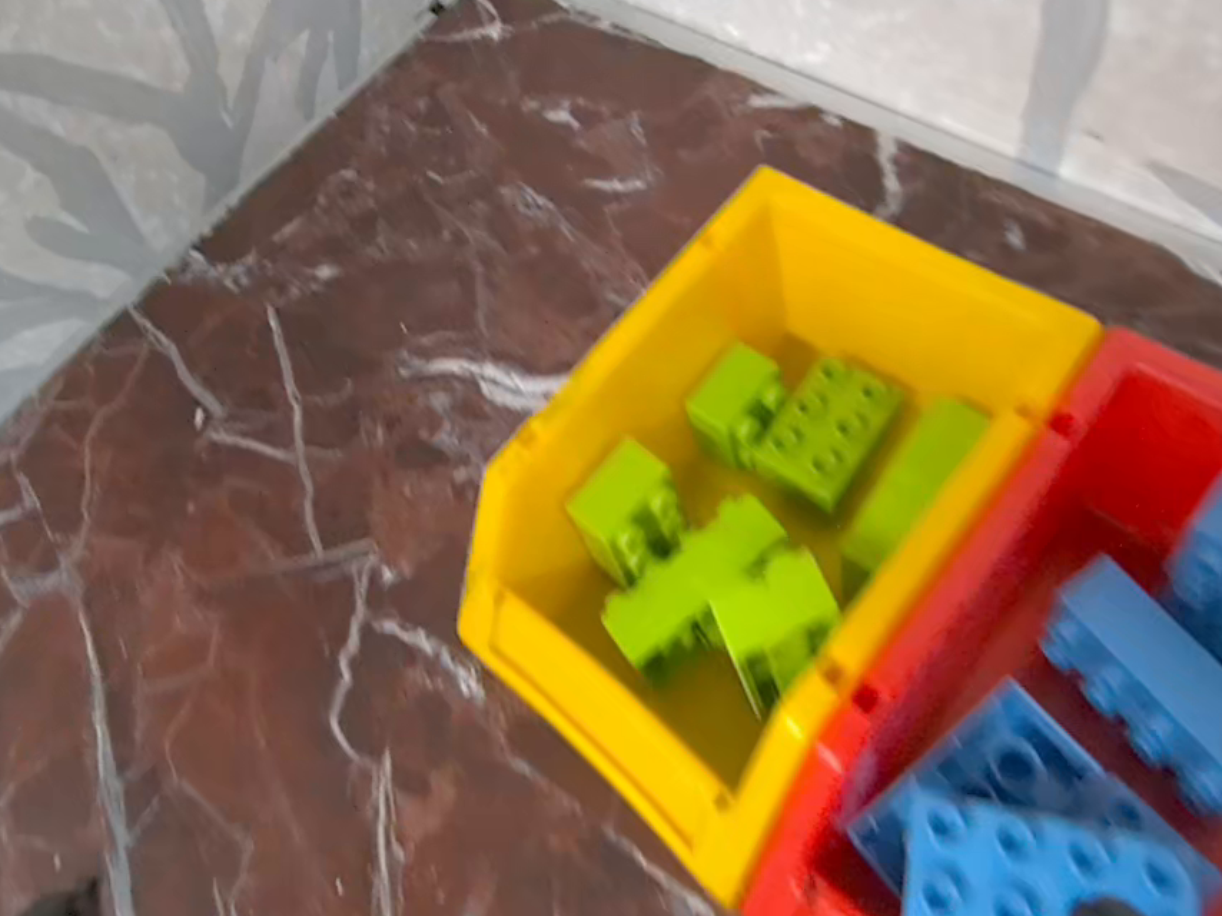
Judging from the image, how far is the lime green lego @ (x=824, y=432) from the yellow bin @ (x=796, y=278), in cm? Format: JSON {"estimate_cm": 5.5}
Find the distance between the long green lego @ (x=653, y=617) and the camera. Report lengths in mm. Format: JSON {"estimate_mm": 311}
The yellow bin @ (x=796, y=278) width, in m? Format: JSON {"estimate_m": 0.120}
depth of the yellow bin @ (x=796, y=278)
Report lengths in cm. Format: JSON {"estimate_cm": 35.6}
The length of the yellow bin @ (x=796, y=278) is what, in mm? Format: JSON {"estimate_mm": 181}
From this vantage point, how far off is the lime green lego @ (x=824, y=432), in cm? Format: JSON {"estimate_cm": 34.1}
